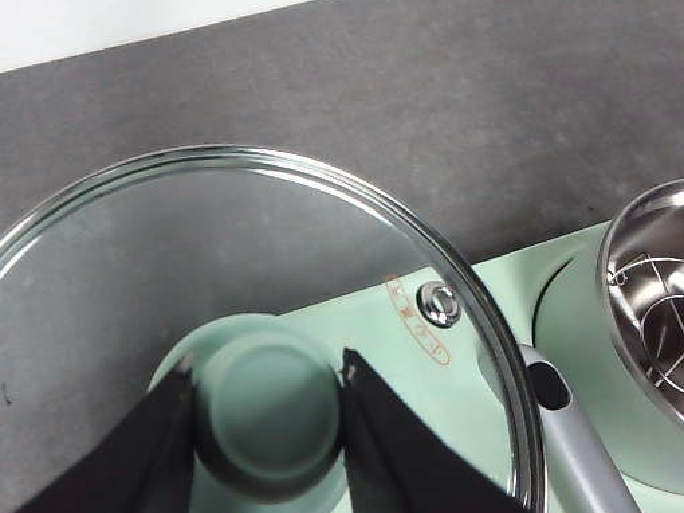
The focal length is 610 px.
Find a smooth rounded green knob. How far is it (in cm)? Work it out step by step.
Pixel: (267, 416)
Endpoints: (267, 331), (267, 501)
Size in the image = 501 - 331 = 170 px
Physical size ≈ 2.8 cm
Distance = focal length · physical size / size in the image = 610 · 2.8 / 170 = 10.0 cm
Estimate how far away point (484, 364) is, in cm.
17.2
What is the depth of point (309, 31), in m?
0.57
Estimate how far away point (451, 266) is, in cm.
17.8
